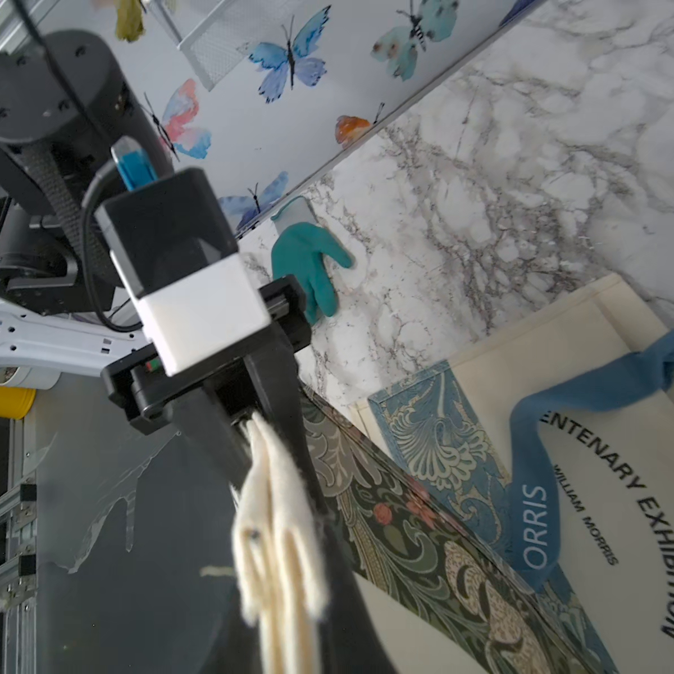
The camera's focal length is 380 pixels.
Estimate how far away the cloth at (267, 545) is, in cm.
8.5
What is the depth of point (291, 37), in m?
0.537
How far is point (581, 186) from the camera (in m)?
0.445
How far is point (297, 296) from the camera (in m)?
0.184
